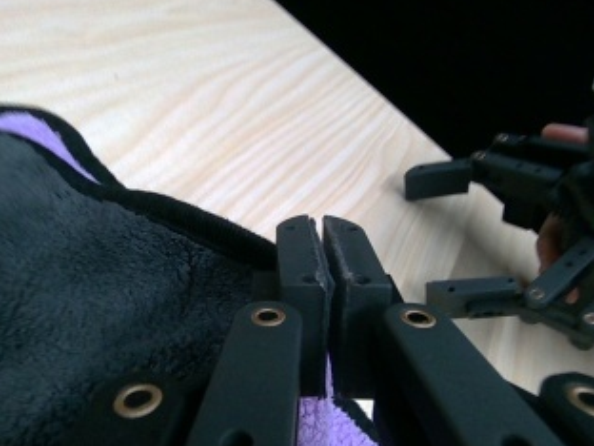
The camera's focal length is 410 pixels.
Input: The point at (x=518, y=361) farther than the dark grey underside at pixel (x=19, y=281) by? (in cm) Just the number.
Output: 13.4
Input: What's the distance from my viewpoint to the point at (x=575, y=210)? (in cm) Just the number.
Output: 22.0
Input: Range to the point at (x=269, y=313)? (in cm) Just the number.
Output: 7.4
